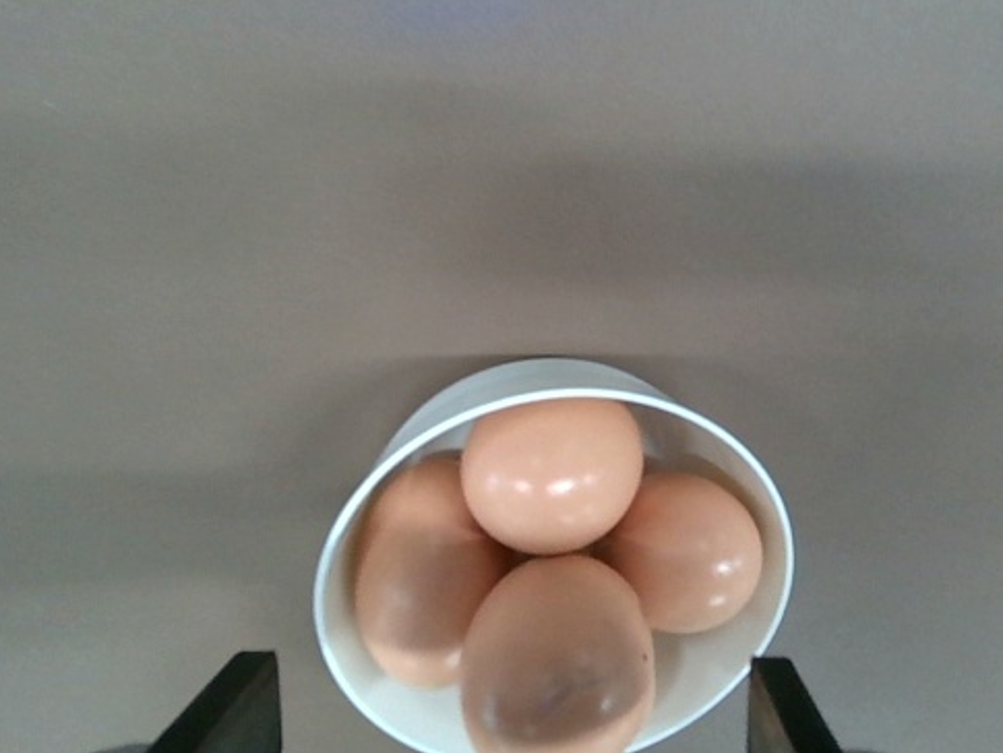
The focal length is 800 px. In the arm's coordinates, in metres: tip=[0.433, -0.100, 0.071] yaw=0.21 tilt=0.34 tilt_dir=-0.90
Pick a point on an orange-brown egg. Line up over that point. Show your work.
Orange-brown egg: at (429, 565)
Going straight down, the gripper lands at: (520, 673)
Offset right in the image ~ -0.018 m
Offset up in the image ~ 0.005 m
Image right, in the arm's axes = (cos(yaw), sin(yaw)) = (cos(0.21), sin(0.21)) = (0.978, 0.208)
Image up, in the arm's axes = (-sin(yaw), cos(yaw)) = (-0.208, 0.978)
Move = offset right * image right + offset up * image up = -0.018 * (0.978, 0.208) + 0.005 * (-0.208, 0.978) = (-0.019, 0.001) m
Goal = tip + move = (0.433, -0.100) + (-0.019, 0.001) = (0.414, -0.099) m
Distance to move = sqrt((-0.019)**2 + 0.001**2) = 0.019 m
Lined up before the move (within 0.02 m)? 0.019 < 0.02, so yes
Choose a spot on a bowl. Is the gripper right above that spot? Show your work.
Bowl: at (700, 667)
Going straight down, the gripper lands at: (520, 673)
Offset right in the image ~ 0.051 m
Offset up in the image ~ -0.038 m
Image right, in the arm's axes = (cos(yaw), sin(yaw)) = (cos(0.21), sin(0.21)) = (0.978, 0.208)
Image up, in the arm's axes = (-sin(yaw), cos(yaw)) = (-0.208, 0.978)
Move = offset right * image right + offset up * image up = 0.051 * (0.978, 0.208) + (-0.038) * (-0.208, 0.978) = (0.058, -0.027) m
Goal = tip + move = (0.433, -0.100) + (0.058, -0.027) = (0.491, -0.127) m
Distance to move = sqrt(0.058**2 + (-0.027)**2) = 0.064 m
Lined up (within 0.02 m)? 0.064 >= 0.02, so no
